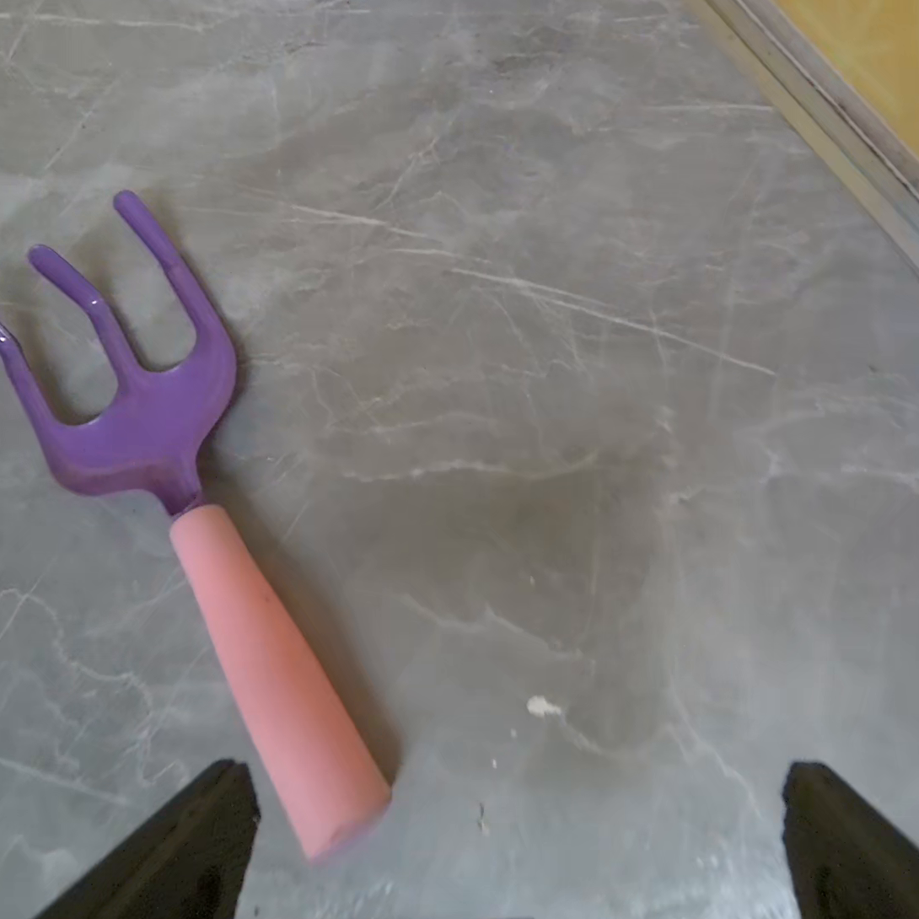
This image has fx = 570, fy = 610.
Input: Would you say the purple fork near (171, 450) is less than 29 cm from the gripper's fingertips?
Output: Yes.
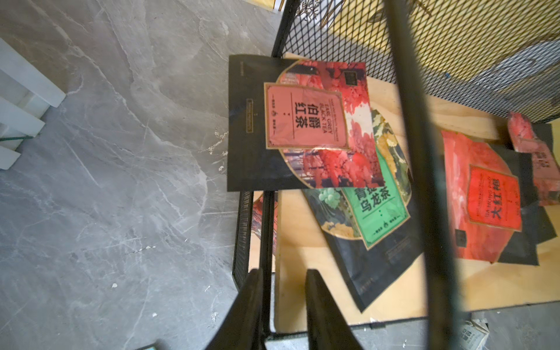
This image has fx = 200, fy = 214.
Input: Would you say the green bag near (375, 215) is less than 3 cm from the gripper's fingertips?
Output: No.
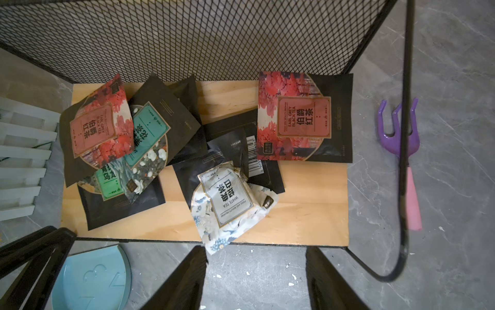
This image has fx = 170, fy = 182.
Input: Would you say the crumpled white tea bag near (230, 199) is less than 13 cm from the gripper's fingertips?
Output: Yes.
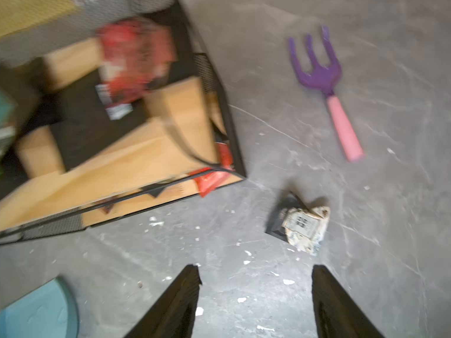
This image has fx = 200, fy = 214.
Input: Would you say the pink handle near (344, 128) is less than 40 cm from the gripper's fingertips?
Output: Yes.
